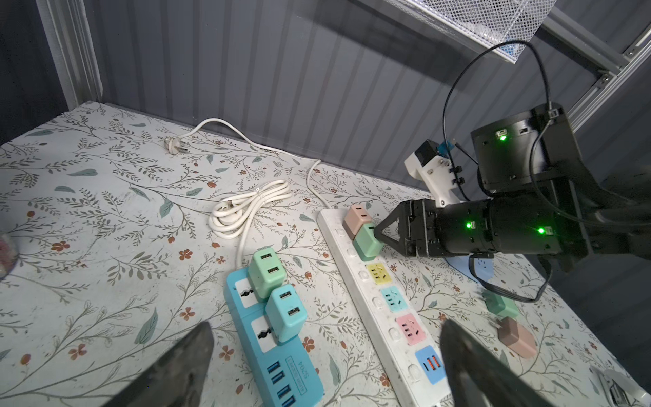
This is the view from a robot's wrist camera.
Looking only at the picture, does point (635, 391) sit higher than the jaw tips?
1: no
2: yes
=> 1: no
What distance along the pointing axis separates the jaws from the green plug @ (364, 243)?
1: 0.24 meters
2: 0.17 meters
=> 1: 0.24 meters
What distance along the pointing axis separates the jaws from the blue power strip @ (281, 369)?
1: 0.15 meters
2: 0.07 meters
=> 2: 0.07 meters
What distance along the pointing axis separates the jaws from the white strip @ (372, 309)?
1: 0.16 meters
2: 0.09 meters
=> 1: 0.16 meters
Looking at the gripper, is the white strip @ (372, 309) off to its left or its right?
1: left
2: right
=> 2: right
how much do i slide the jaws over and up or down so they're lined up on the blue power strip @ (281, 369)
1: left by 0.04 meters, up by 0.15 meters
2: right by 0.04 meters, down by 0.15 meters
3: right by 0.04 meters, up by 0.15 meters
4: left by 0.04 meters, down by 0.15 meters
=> 4: left by 0.04 meters, down by 0.15 meters
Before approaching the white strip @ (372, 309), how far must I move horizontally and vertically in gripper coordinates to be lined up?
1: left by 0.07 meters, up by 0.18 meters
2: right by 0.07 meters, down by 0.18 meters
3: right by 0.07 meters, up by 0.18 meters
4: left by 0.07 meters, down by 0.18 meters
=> 2: right by 0.07 meters, down by 0.18 meters
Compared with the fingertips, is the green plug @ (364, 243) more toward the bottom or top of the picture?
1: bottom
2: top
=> 2: top
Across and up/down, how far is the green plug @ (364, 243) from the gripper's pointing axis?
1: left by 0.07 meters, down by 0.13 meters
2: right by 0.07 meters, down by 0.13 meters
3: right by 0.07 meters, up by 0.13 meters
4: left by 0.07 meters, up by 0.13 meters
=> 2: right by 0.07 meters, down by 0.13 meters
